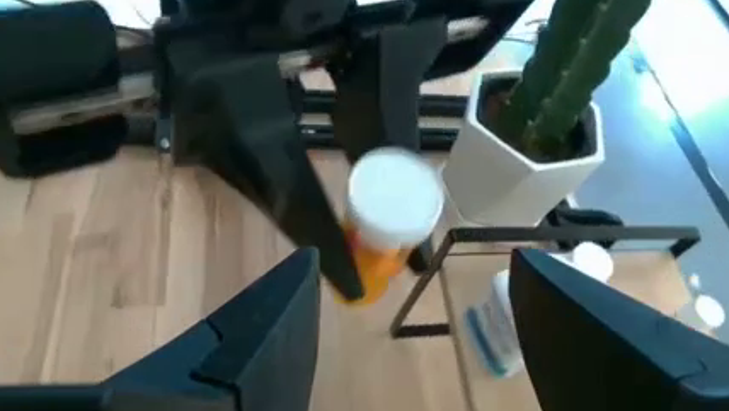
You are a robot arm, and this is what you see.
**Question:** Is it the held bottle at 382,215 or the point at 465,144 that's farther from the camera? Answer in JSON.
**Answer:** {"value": "point at 465,144"}

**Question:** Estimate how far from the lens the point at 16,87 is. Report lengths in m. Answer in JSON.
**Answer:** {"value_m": 0.128}

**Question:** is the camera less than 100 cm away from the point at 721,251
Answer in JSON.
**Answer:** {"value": false}

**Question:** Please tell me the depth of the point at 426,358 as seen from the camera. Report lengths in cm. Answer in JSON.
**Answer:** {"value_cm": 51.3}

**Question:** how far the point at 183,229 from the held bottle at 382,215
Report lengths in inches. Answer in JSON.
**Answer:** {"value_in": 17.1}

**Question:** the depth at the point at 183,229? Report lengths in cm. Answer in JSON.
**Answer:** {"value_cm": 53.5}

